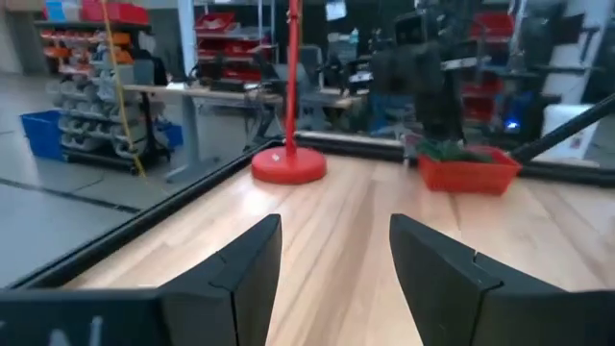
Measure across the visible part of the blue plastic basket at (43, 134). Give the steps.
True size ≈ 44.3 cm
Edge pixels: (40, 112), (45, 157)
Apparent size = √((45 - 40)² + (157 - 112)²) = 45 px
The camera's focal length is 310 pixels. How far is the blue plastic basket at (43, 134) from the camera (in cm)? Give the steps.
Depth = focal length · true size / apparent size = 310 · 44.3 / 45 = 305.2 cm
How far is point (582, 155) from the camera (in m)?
3.32
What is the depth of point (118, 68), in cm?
232.0
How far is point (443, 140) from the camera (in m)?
0.57
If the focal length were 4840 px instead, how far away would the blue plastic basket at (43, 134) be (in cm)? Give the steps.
Depth = focal length · true size / apparent size = 4840 · 44.3 / 45 = 4764.7 cm
